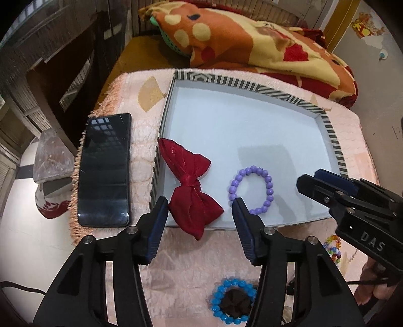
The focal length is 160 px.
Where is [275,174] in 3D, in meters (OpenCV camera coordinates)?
(0.110, 0.015, 0.207)

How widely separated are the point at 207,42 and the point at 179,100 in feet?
0.392

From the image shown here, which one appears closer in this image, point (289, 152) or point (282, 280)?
point (282, 280)

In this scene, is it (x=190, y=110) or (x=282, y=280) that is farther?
(x=190, y=110)

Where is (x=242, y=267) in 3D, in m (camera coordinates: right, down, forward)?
(0.053, 0.127, 0.155)

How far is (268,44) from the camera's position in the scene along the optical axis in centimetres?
21.1

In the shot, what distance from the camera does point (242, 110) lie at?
24.5 centimetres

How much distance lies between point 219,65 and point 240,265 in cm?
34.1

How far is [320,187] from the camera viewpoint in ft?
0.338

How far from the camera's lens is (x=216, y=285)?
144 millimetres

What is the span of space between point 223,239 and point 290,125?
0.234 m

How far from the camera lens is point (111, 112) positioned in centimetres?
20.6

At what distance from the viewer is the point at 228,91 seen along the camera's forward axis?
25.1cm

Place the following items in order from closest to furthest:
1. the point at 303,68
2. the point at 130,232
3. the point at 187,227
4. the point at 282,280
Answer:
the point at 282,280 < the point at 130,232 < the point at 187,227 < the point at 303,68

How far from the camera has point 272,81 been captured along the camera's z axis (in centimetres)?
26.1

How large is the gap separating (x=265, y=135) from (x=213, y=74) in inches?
5.15

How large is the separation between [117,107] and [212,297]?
299mm

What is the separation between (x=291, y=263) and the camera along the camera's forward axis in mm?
162

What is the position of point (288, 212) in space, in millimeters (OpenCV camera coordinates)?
(127, 68, 188)

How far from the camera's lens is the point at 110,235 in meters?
0.148

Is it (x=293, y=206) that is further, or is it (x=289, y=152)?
(x=289, y=152)

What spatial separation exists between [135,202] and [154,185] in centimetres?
4.3

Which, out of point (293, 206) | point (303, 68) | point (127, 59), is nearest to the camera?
point (293, 206)
